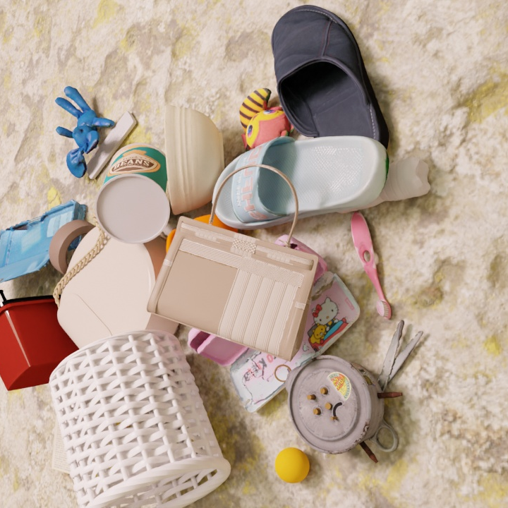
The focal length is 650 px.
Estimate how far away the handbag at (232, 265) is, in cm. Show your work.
Edge pixels: (275, 167), (215, 336)
Actual size across the view ~ 20.2 cm
Size in pixels = sqrt((275 - 215)**2 + (336 - 167)**2) = 179 px
Depth = focal length * actual size / size in pixels = 650 * 20.2 / 179 = 73.4 cm
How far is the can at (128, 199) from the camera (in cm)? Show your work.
Edge pixels: (134, 143), (134, 243)
Actual size across the view ~ 14.2 cm
Size in pixels = 243 - 143 = 100 px
Depth = focal length * actual size / size in pixels = 650 * 14.2 / 100 = 92.3 cm
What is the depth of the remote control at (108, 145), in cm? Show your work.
Edge pixels: (132, 114), (87, 174)
Actual size across the view ~ 12.9 cm
Size in pixels = sqrt((132 - 87)**2 + (174 - 114)**2) = 75 px
Depth = focal length * actual size / size in pixels = 650 * 12.9 / 75 = 111.8 cm
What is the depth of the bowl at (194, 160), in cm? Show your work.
Edge pixels: (176, 106), (181, 214)
Actual size across the view ~ 14.9 cm
Size in pixels = sqrt((181 - 176)**2 + (214 - 106)**2) = 108 px
Depth = focal length * actual size / size in pixels = 650 * 14.9 / 108 = 89.7 cm
